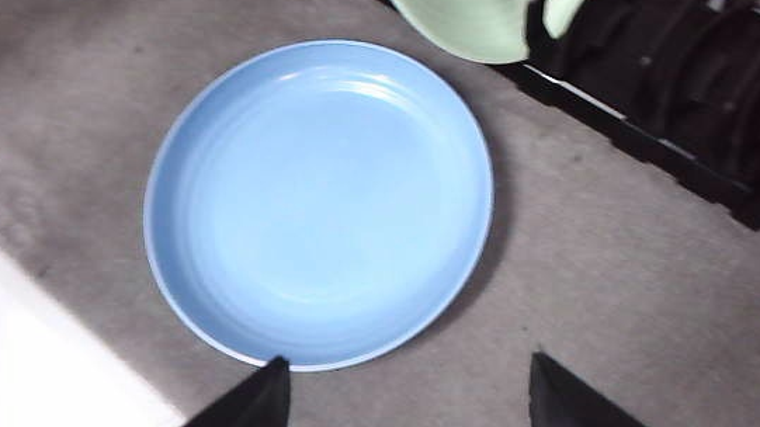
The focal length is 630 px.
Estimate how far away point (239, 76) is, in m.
0.386
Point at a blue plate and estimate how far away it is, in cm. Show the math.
Pixel: (318, 197)
Opposite edges: (193, 330), (442, 81)
Size in the image = sqrt((442 - 193)**2 + (330 - 81)**2) = 352 px
Real size ~ 19.9 cm
Distance from the camera = focal length * real size / size in the image = 630 * 19.9 / 352 = 35.6 cm
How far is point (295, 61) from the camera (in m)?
0.393
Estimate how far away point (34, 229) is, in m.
0.401
